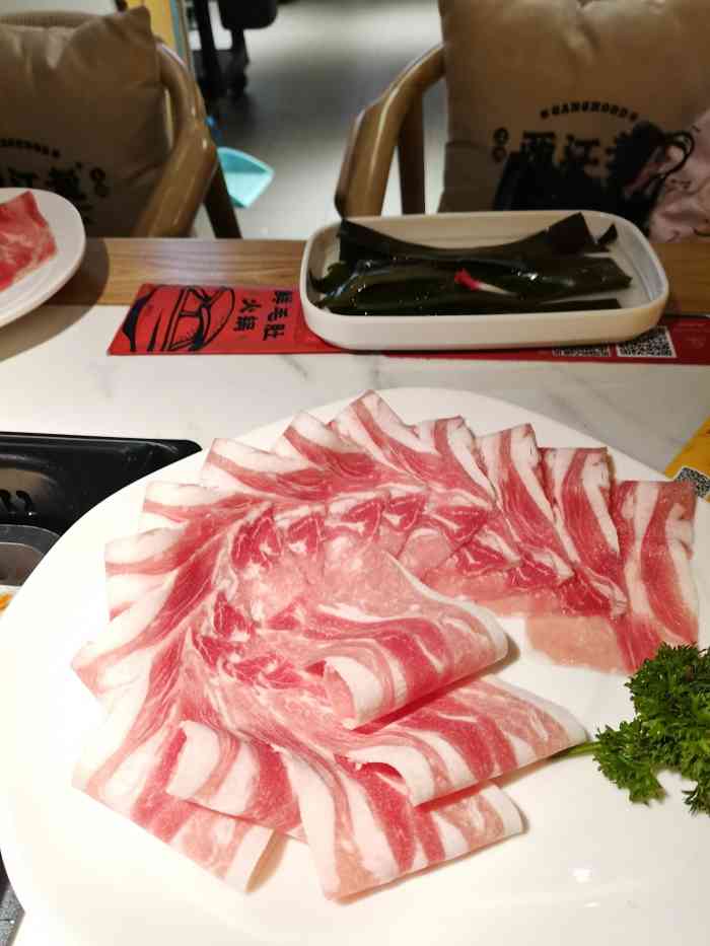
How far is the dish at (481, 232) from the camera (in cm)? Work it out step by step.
Opposite edges: (298, 290), (667, 276)
Actual size ≈ 24.8 cm
Apparent size = √((667 − 298)² + (290 − 276)²) = 369 px
Focal length ≈ 710 px
Distance = focal length × actual size ÷ apparent size = 710 × 24.8 ÷ 369 = 47.7 cm
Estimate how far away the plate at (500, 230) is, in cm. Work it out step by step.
Opposite edges: (298, 287), (669, 280)
Actual size ≈ 24.9 cm
Apparent size = √((669 − 298)² + (287 − 280)²) = 371 px
Distance = focal length × actual size ÷ apparent size = 710 × 24.9 ÷ 371 = 47.7 cm
